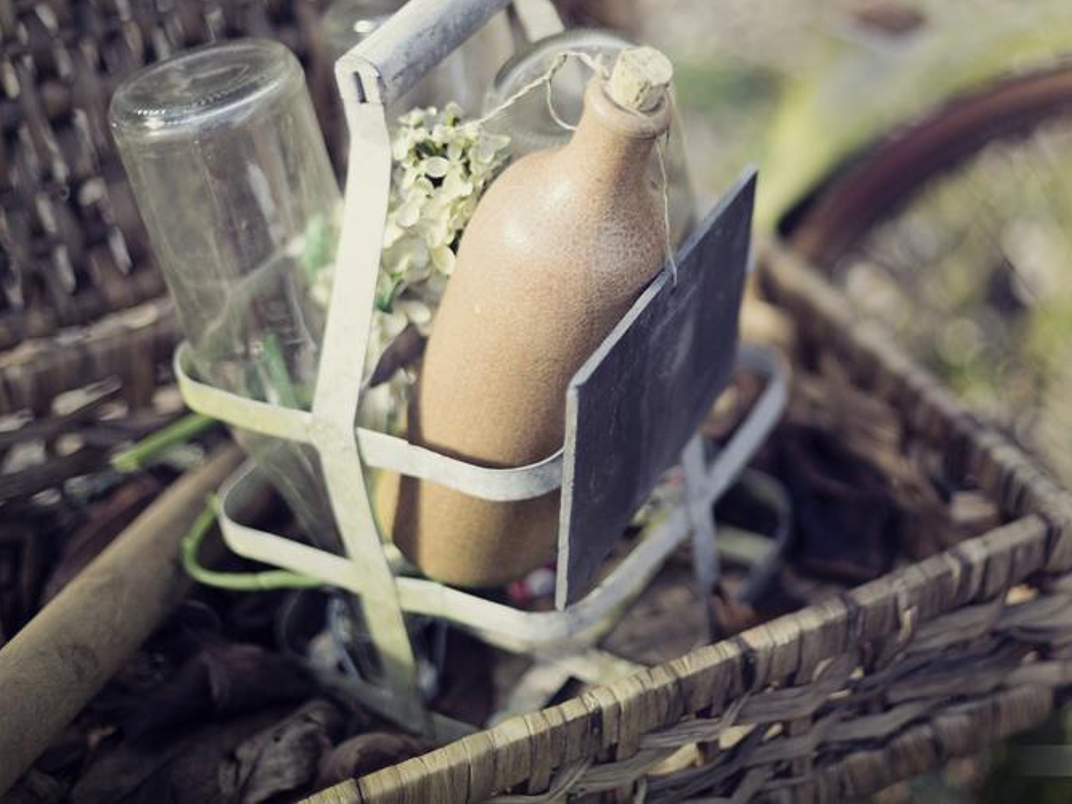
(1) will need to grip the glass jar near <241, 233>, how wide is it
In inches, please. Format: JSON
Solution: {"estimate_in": 3.0}
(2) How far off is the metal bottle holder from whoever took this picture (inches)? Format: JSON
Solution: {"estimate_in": 25.9}
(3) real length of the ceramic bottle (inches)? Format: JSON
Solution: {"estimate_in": 8.2}
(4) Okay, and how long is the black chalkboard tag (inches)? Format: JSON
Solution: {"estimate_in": 7.1}
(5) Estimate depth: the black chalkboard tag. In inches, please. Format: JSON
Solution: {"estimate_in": 27.5}
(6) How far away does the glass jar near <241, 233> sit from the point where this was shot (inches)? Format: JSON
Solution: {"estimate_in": 29.4}
